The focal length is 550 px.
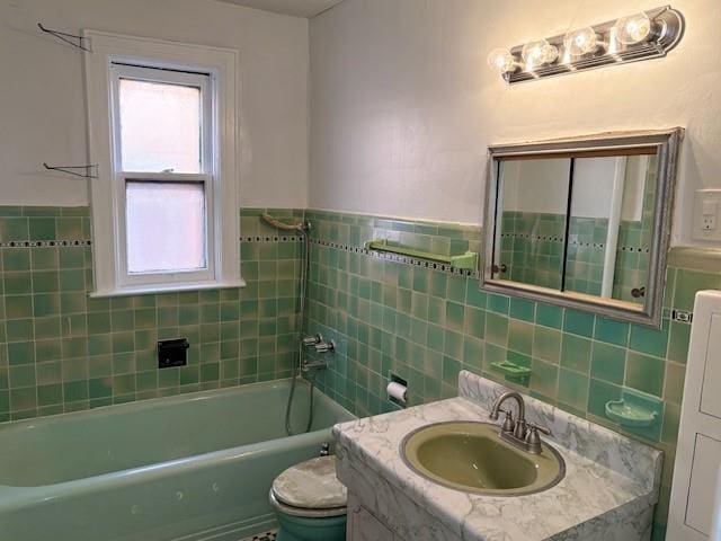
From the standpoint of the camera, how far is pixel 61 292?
8.32 feet

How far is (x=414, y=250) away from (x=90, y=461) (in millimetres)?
1847

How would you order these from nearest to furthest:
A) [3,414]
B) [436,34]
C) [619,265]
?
[619,265] → [436,34] → [3,414]

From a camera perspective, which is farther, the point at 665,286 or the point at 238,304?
the point at 238,304

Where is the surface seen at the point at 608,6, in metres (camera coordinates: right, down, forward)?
(0.65, -0.69, 1.43)

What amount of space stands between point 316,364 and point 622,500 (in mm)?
1866

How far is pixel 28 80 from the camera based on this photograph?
237 cm

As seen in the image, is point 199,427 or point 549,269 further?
point 199,427

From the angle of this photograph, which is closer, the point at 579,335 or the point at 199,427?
the point at 579,335

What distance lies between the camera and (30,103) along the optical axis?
2383 mm

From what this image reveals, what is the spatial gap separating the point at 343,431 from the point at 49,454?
65.7 inches

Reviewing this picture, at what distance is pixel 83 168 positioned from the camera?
251 cm

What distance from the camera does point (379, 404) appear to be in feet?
8.26

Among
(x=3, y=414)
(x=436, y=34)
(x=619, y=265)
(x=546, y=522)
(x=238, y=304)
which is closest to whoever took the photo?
(x=546, y=522)

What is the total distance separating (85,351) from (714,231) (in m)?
2.57

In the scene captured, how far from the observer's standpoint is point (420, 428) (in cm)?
171

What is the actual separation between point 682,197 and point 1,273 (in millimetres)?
2586

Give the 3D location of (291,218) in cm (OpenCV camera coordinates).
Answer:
(-38, -29, 304)

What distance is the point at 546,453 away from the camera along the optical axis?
1571 millimetres

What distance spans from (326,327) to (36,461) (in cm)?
147

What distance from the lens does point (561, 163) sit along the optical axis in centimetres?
163

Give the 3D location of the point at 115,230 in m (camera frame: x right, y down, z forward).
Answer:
(-1.17, -0.19, 2.63)

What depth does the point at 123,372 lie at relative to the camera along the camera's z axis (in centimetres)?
273
